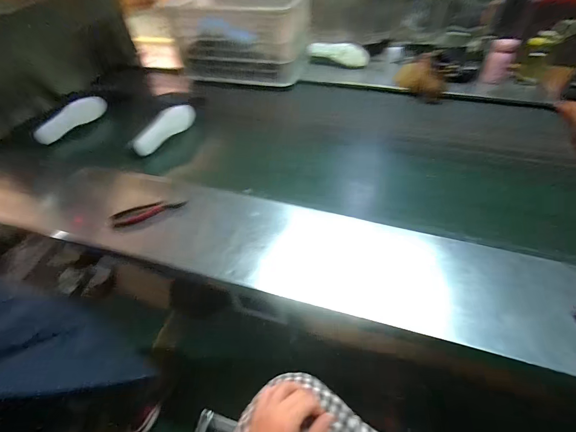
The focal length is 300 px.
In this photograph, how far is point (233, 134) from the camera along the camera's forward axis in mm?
1478

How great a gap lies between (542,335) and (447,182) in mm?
756

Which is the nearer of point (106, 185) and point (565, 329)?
point (565, 329)

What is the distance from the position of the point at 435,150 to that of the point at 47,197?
1.620 metres

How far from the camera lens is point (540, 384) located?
0.533m

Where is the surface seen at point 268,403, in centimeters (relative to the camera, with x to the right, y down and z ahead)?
(-2.6, 24.7, 39.5)

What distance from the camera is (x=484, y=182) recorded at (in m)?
1.092

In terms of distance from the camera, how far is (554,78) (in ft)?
3.796

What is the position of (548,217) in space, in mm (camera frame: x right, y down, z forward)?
(778, 3, 894)

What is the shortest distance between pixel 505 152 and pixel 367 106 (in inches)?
22.99

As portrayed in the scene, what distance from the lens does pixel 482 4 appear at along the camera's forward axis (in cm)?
126.9

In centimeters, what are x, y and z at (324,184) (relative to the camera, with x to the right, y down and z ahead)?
(18.6, -16.2, 153.2)

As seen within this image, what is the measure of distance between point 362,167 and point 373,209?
0.698 ft

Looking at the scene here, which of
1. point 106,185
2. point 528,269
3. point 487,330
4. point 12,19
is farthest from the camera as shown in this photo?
point 106,185

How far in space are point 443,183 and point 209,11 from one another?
1188mm

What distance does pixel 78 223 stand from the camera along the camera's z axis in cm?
133.7

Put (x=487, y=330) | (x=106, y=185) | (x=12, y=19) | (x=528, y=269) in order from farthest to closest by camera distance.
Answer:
(x=106, y=185) → (x=12, y=19) → (x=528, y=269) → (x=487, y=330)

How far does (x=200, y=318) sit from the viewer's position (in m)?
1.259

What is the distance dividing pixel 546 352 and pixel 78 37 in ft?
6.158

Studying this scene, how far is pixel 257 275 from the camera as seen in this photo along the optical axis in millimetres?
656

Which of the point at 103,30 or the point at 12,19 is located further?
the point at 103,30

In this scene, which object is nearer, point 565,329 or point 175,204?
point 565,329

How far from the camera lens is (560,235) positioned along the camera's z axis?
860 mm
